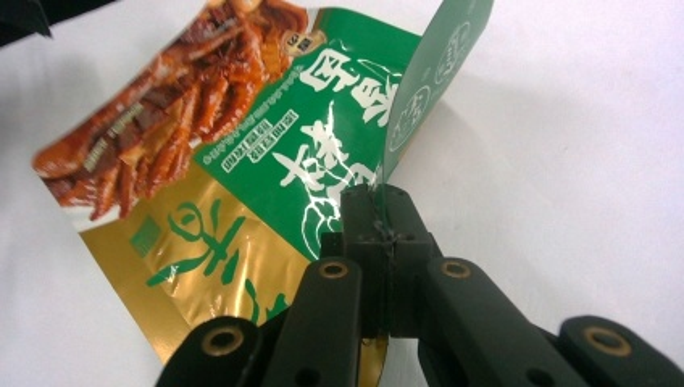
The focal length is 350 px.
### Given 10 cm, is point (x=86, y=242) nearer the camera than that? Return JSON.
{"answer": false}

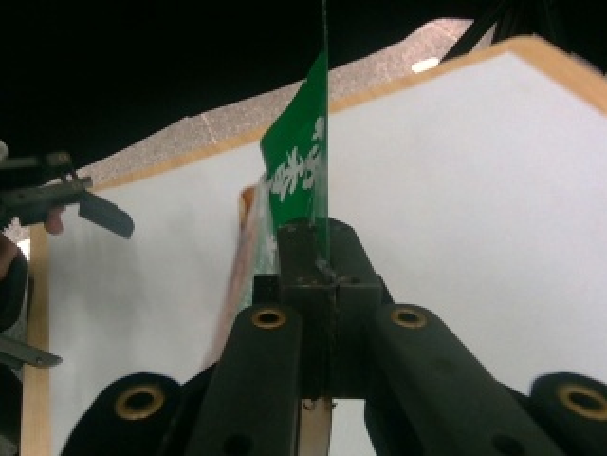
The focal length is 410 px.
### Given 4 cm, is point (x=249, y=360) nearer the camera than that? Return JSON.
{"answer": false}

